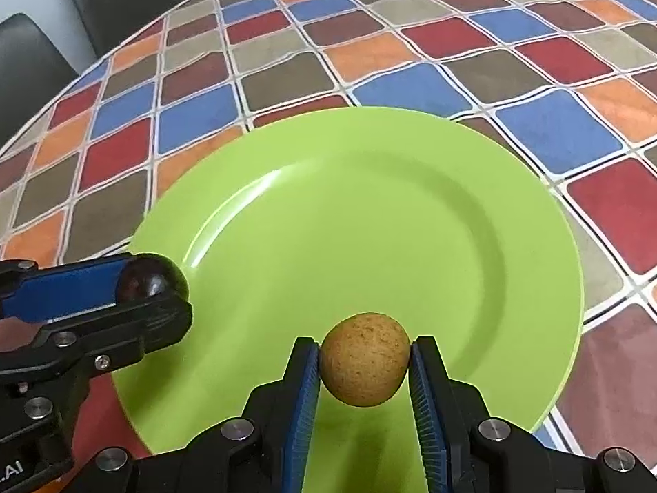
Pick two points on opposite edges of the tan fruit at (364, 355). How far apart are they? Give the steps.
Physical span ~ 2.6 cm
Edge pixels: (360, 406), (369, 312)
Apparent span = sqrt((369 - 360)**2 + (406 - 312)**2) = 94 px
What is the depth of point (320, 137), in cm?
24.2
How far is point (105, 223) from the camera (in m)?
0.246
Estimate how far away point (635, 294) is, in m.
0.174
